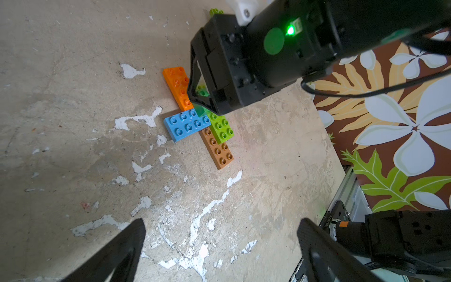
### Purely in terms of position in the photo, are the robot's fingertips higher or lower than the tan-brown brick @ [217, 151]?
lower

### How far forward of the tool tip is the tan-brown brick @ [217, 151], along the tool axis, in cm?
14.7

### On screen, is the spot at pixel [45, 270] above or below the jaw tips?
below

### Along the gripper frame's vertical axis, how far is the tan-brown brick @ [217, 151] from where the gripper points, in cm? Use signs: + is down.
3.8

